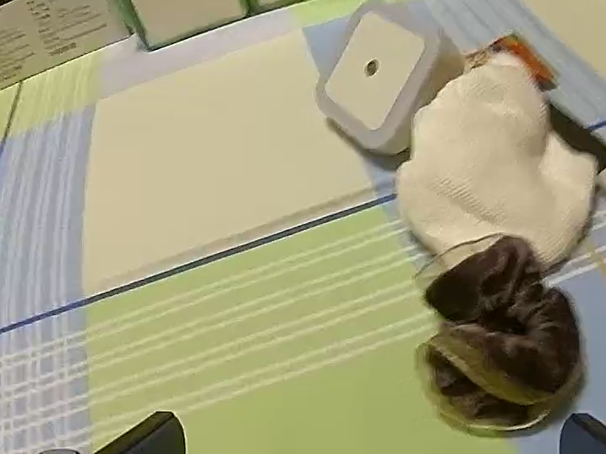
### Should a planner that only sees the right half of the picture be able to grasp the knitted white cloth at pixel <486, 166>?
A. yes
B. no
A. yes

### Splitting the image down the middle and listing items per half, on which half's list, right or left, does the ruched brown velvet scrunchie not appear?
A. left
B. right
A. left

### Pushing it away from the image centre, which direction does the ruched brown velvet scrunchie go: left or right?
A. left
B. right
B. right

